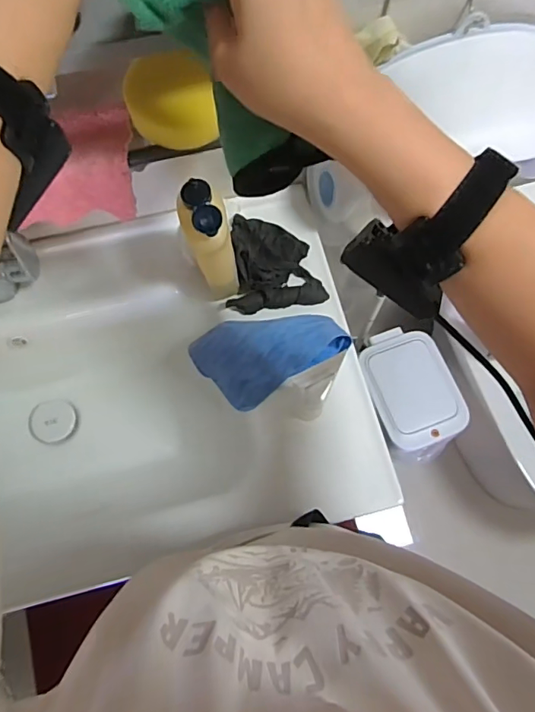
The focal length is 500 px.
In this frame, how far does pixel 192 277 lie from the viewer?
72.7 cm

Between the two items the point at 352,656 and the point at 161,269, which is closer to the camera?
the point at 352,656

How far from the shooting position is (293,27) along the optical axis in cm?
24.5

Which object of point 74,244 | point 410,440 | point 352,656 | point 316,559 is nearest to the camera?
point 352,656

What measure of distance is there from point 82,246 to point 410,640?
0.66 m

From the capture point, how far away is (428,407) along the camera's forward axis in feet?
3.74

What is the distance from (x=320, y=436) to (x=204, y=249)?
0.28 metres

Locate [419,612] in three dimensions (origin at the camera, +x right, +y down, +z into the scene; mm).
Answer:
(81, 137, 266)

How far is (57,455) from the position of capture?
0.79 meters

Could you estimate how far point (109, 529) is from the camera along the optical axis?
2.644 ft

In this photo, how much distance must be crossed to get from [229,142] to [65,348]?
21.81 inches

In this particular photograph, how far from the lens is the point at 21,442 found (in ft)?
2.54

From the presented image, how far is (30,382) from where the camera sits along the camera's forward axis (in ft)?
2.51

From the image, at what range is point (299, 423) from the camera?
25.76 inches

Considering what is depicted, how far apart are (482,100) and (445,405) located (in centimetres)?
71.9

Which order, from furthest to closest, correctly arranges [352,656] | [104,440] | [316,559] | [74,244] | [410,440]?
[410,440] → [104,440] → [74,244] → [316,559] → [352,656]

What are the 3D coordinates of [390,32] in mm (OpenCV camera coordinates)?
(130, -342, 525)

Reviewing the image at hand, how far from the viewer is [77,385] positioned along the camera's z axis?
793 millimetres

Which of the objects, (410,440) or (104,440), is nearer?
(104,440)

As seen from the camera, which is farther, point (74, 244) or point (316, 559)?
point (74, 244)

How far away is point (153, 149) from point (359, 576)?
0.41 metres

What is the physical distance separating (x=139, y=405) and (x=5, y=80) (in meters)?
0.61

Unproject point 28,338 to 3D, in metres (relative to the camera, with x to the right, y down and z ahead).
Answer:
(-0.358, -0.026, 0.746)
